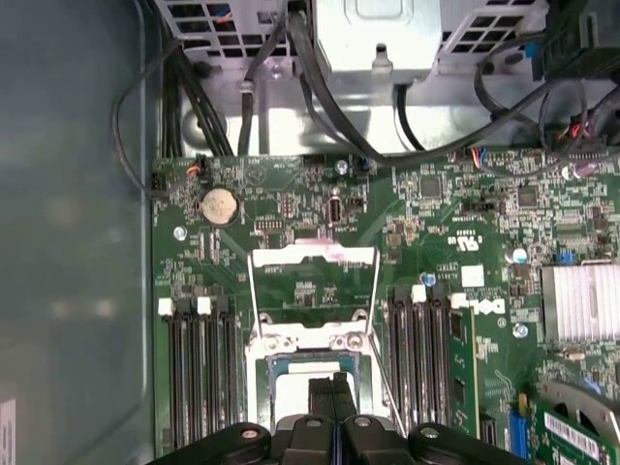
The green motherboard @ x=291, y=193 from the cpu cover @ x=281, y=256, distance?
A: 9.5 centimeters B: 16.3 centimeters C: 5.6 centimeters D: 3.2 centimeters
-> C
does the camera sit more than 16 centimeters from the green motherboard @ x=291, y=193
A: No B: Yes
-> B
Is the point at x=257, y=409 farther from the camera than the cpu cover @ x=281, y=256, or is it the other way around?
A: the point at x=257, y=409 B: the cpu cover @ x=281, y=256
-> A
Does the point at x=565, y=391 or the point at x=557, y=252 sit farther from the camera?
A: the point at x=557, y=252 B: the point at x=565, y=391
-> A
